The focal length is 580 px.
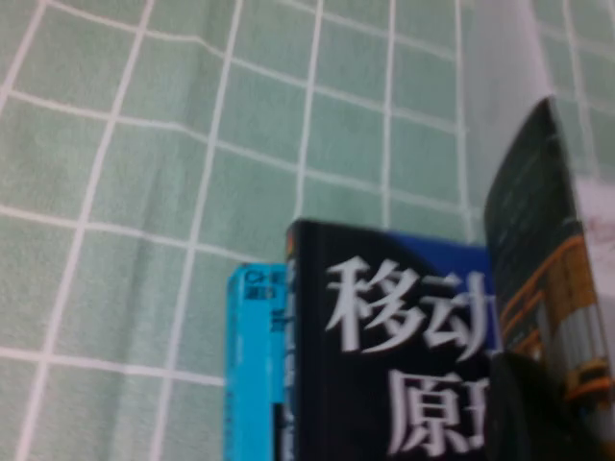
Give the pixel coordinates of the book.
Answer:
(552, 279)

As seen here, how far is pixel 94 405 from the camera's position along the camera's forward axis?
180 mm

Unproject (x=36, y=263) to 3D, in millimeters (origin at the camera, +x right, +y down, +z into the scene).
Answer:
(-87, 9, 193)

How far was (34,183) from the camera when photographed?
0.20 meters

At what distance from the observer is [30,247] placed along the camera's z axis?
0.20 m

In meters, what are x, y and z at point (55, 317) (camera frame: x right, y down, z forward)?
(-0.078, 0.026, 0.188)

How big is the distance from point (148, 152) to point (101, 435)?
4.06 inches

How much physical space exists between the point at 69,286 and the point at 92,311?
0.01 metres

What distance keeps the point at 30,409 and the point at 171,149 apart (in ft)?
0.34

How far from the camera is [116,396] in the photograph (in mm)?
183

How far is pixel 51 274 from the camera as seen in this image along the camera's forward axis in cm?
19.3

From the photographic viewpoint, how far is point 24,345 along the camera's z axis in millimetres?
182

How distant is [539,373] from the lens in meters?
0.10

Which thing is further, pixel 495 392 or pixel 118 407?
pixel 118 407

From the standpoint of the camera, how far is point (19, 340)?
0.598 feet

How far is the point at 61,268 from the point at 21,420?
0.161 ft
